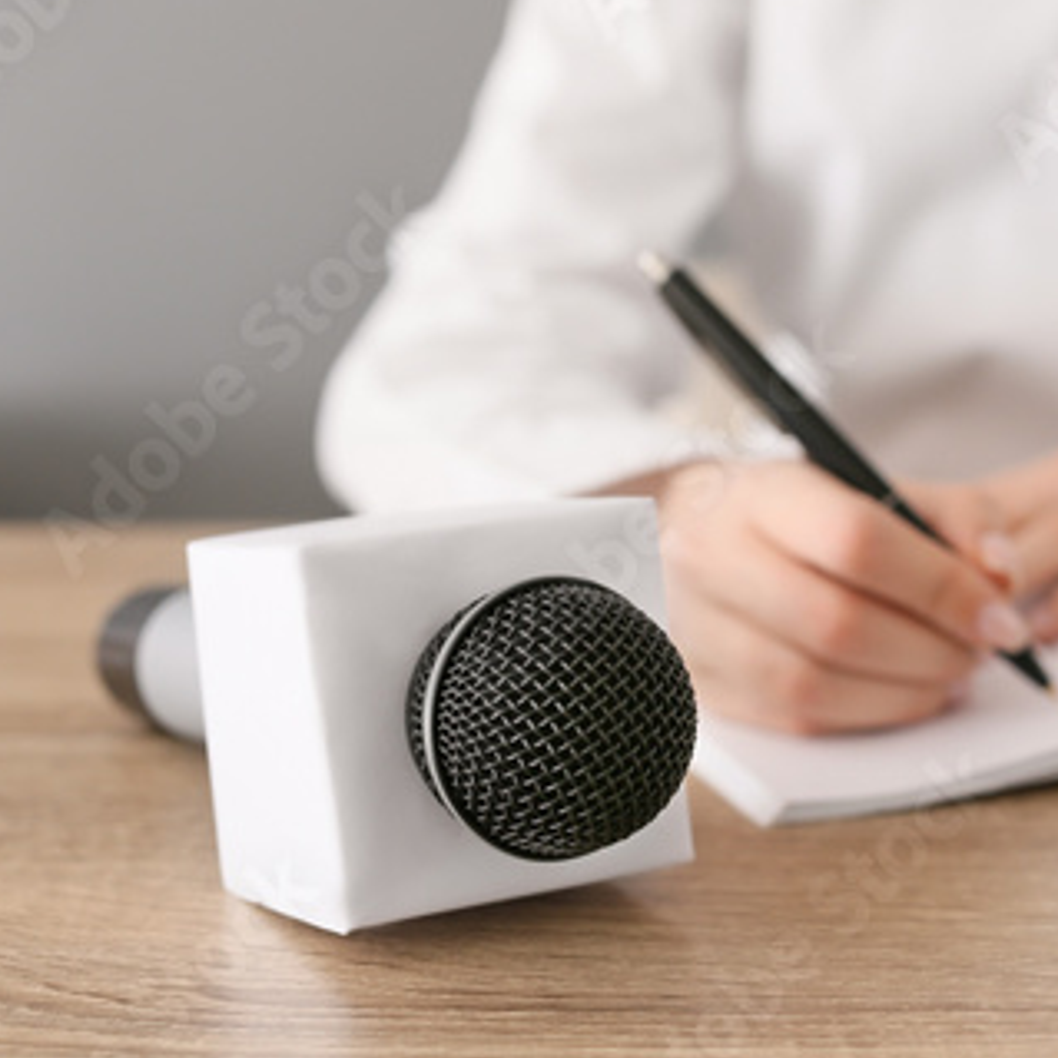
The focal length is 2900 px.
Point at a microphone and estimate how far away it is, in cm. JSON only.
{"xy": [489, 711], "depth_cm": 51.8}
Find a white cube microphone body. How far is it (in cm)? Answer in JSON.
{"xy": [349, 691], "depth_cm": 52.7}
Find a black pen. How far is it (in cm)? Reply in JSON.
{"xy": [791, 409], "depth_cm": 64.8}
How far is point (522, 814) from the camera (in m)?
0.522
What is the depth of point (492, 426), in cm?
85.1
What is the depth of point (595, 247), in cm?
96.3
